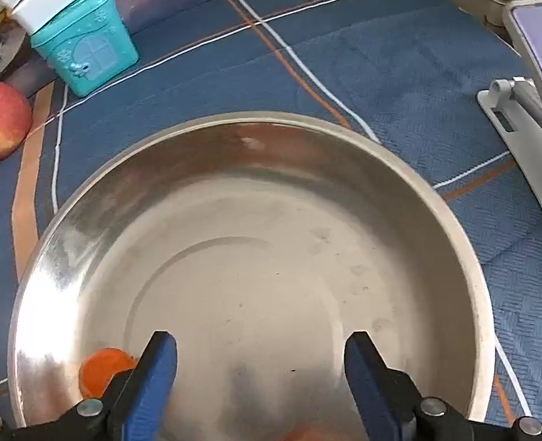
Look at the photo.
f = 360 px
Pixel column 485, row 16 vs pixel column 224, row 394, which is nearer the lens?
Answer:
I'd say pixel column 224, row 394.
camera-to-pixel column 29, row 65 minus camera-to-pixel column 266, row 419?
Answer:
Around 6 inches, I think.
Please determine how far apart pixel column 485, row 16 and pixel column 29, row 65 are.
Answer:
Just about 20 inches.
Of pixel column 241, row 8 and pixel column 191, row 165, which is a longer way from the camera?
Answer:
pixel column 241, row 8
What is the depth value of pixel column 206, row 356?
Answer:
Around 6 inches.
